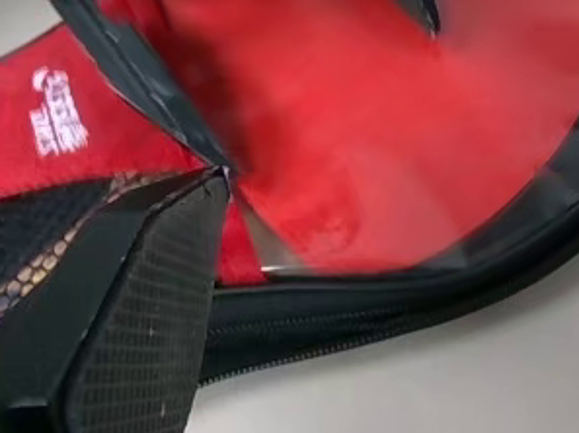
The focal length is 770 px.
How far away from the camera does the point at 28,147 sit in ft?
0.848

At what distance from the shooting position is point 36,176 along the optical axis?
25.5 cm

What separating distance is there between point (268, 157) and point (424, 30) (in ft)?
0.208

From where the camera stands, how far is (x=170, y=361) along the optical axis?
0.279ft

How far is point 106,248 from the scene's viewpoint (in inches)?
3.09

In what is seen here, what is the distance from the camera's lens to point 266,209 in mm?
230

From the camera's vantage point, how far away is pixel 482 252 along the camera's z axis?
213mm

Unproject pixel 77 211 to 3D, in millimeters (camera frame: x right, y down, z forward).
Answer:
(-64, -2, 247)

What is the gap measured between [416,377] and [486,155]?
68 millimetres

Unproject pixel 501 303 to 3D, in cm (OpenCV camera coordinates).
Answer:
(6.4, 2.6, 23.0)

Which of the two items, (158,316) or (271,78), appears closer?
(158,316)

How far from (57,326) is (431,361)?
0.568 ft

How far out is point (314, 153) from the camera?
23.2cm

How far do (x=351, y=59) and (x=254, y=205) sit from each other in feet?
0.180

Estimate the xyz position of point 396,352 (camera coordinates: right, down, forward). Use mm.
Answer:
(32, 40, 232)

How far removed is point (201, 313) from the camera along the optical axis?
9.9 cm

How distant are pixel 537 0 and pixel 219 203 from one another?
6.65 inches

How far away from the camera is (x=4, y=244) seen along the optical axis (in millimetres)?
252

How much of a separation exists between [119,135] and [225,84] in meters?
0.036

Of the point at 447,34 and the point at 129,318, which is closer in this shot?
the point at 129,318

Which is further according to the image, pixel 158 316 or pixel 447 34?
pixel 447 34
